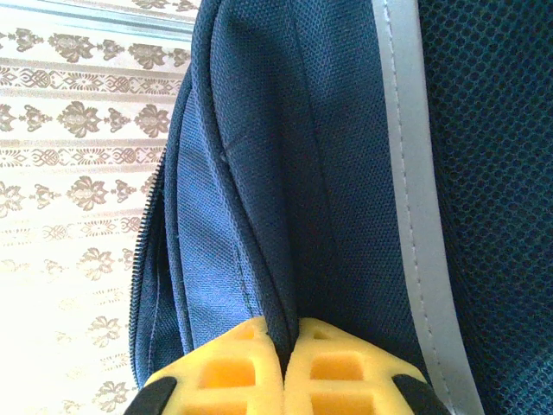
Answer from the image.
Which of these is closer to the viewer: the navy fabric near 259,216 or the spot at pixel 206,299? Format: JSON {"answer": "navy fabric near 259,216"}
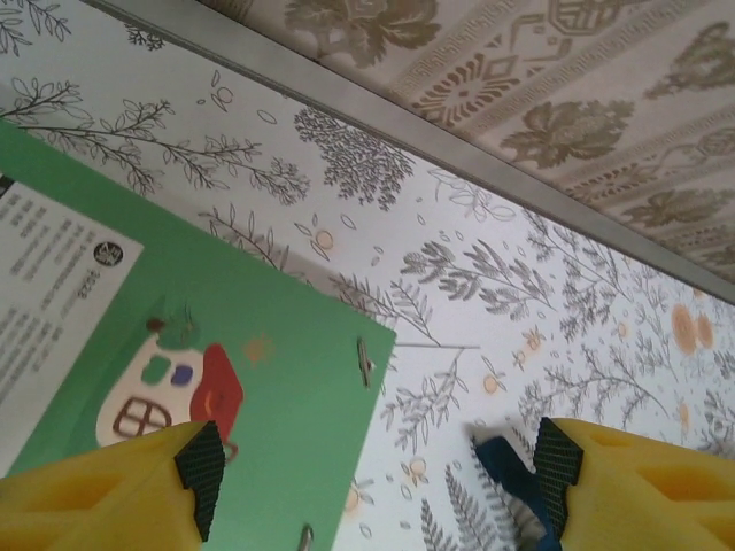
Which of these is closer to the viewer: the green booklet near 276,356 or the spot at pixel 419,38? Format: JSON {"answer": "green booklet near 276,356"}
